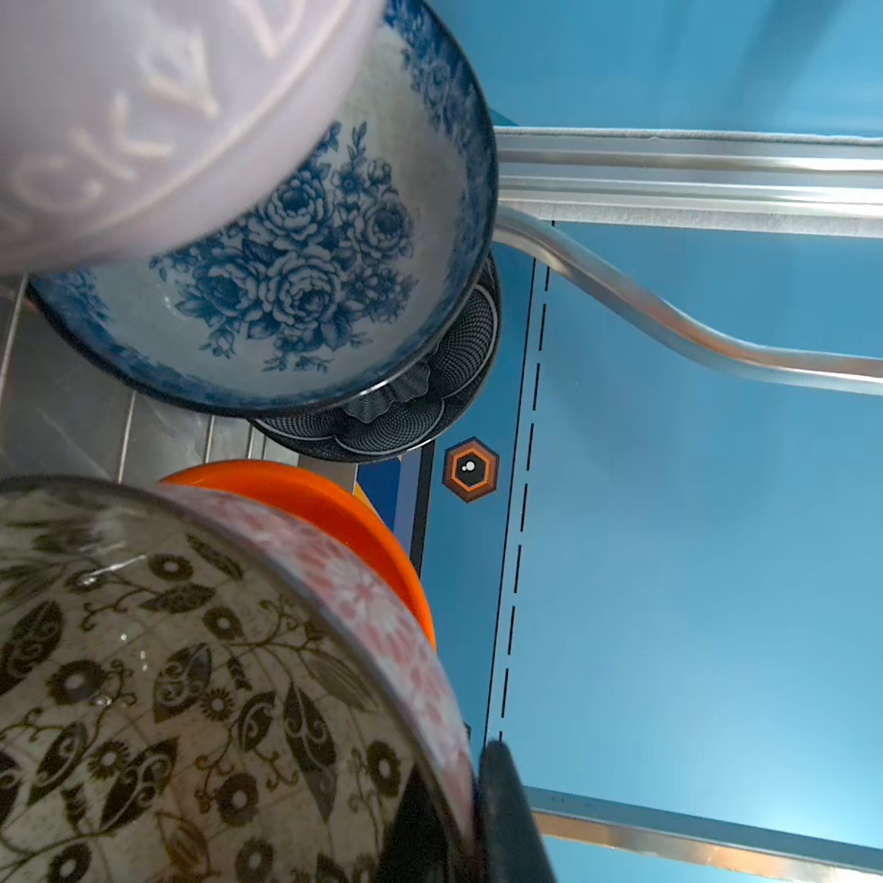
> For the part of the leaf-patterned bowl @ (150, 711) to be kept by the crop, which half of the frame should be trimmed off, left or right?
right
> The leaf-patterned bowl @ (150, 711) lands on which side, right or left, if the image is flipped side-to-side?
right
